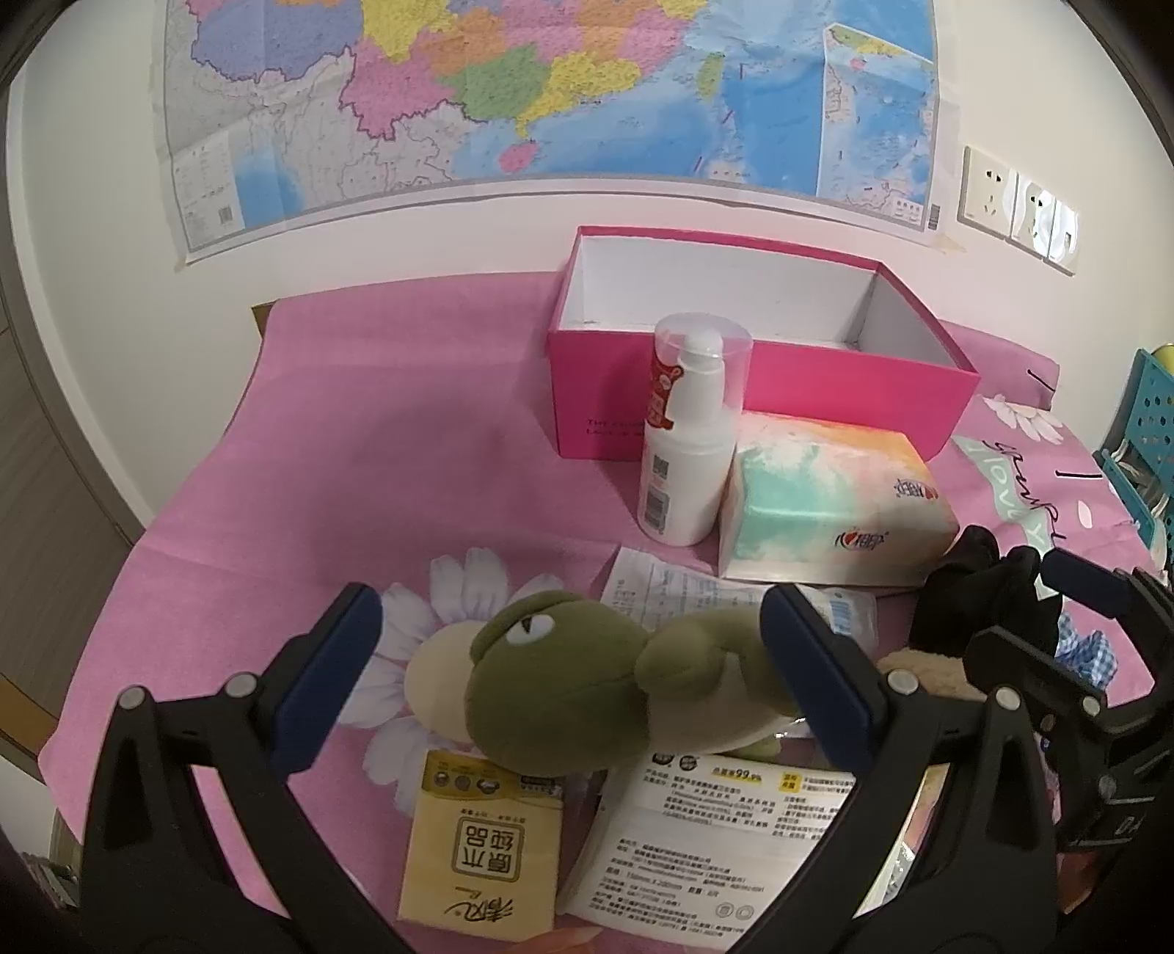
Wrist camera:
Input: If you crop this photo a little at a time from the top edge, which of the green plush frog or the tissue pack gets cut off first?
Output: The tissue pack
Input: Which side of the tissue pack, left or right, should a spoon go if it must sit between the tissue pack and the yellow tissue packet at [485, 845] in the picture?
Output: Left
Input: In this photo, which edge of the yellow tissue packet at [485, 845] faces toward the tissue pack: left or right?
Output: Right
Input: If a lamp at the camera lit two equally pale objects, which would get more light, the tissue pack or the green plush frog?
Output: The green plush frog
